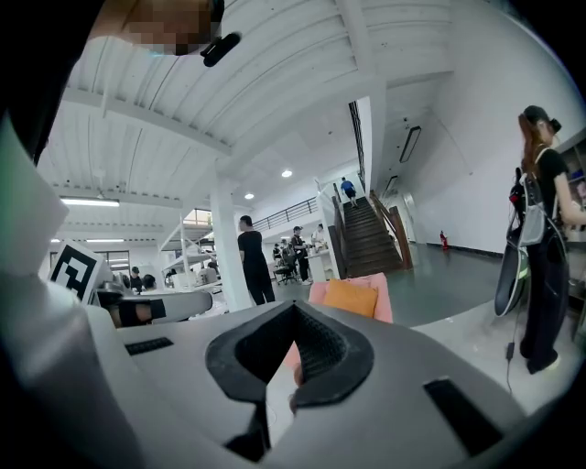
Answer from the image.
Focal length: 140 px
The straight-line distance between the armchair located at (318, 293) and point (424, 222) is 445 cm.
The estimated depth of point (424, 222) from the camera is 335 cm.
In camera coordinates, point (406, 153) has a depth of 215 cm.
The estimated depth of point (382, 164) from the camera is 322 cm.
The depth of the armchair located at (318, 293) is 114 cm.
